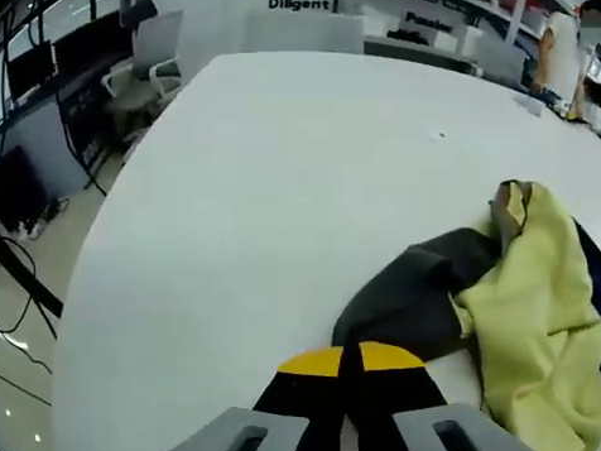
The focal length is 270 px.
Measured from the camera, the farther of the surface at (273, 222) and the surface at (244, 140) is the surface at (244, 140).
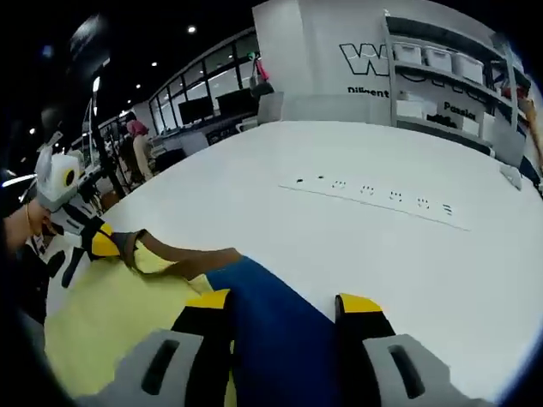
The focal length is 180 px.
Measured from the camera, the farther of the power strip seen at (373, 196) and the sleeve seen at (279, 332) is the power strip.
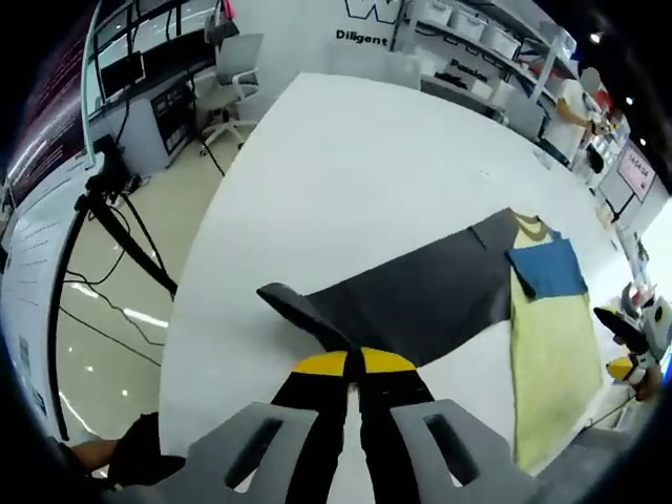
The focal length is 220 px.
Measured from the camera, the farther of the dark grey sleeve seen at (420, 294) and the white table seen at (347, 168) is the white table.
